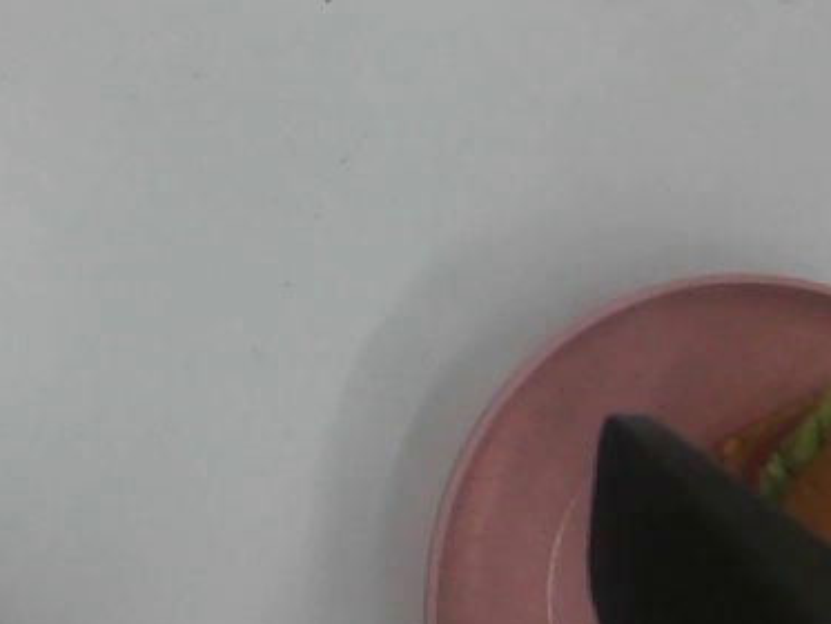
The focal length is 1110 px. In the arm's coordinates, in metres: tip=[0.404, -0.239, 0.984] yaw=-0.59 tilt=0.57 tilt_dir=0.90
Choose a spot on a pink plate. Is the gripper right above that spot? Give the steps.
Pink plate: pixel (707, 355)
Going straight down, the gripper lands at: (220, 451)
Offset right in the picture ≈ 0.158 m
Offset up in the picture ≈ 0.031 m
Picture right, in the arm's axes = (cos(yaw), sin(yaw)) = (cos(-0.59), sin(-0.59)) = (0.831, -0.556)
Picture up, in the arm's axes = (-sin(yaw), cos(yaw)) = (0.556, 0.831)
Move = offset right × picture right + offset up × picture up = 0.158 × (0.831, -0.556) + 0.031 × (0.556, 0.831) = (0.149, -0.062) m
Goal = tip + move = (0.404, -0.239) + (0.149, -0.062) = (0.553, -0.301) m
Length of the move = √(0.149² + (-0.062)²) = 0.161 m
Lined up (within 0.02 m)? 0.161 ≥ 0.02, so no
